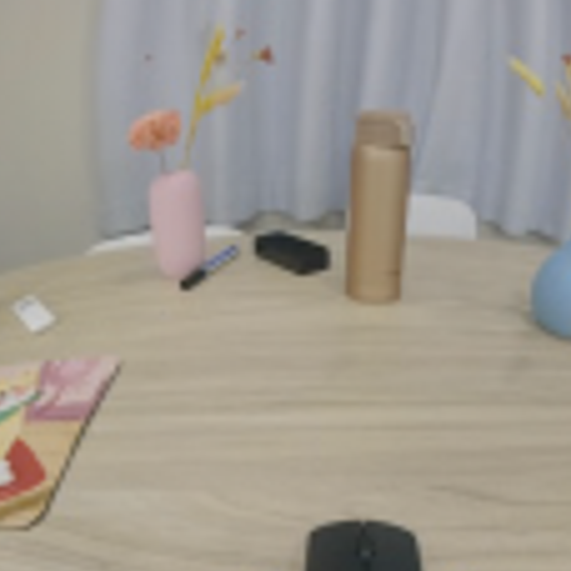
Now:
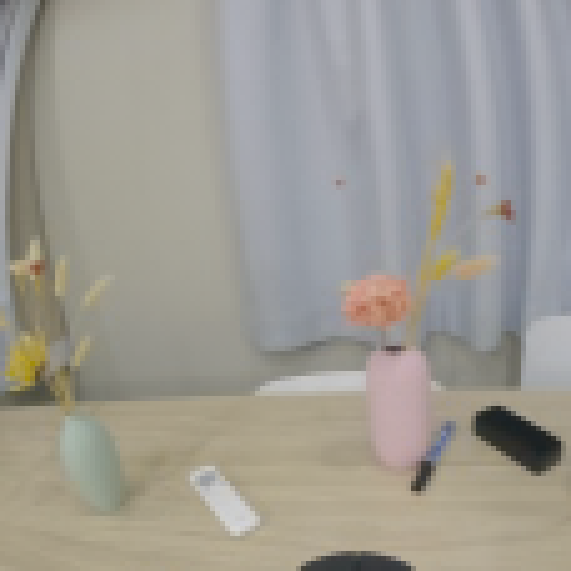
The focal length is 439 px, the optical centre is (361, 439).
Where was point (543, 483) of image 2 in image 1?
[305, 280]
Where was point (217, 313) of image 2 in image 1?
[73, 207]
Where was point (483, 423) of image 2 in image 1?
[264, 246]
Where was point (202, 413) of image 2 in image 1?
[38, 272]
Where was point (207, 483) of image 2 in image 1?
[25, 307]
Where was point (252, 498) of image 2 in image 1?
[55, 310]
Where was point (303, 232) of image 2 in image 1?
hidden
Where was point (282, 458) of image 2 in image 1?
[87, 285]
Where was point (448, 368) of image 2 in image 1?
hidden
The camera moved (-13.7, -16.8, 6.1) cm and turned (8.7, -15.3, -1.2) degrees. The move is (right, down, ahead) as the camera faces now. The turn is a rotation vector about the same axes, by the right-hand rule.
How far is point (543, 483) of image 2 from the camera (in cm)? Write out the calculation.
Match in image 1: (305, 280)
Lens distortion: too large to triangulate
Estimated depth ≈ 48.3 cm
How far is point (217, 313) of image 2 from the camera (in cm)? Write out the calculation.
Match in image 1: (73, 207)
Lens distortion: too large to triangulate
Estimated depth ≈ 109.8 cm
